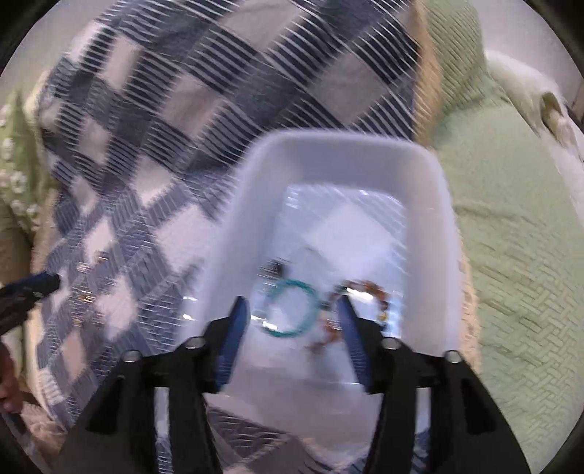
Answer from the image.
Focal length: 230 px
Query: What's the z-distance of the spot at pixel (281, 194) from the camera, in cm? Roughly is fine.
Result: About 27 centimetres.
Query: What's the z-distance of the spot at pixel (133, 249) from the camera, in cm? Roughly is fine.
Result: About 27 centimetres.
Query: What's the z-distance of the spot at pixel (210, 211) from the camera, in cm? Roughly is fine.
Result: About 28 centimetres.
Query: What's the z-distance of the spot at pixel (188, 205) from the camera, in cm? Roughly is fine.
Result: About 29 centimetres.
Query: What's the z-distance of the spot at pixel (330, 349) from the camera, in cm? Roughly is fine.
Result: About 19 centimetres.
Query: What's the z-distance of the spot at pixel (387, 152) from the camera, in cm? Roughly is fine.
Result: About 22 centimetres.
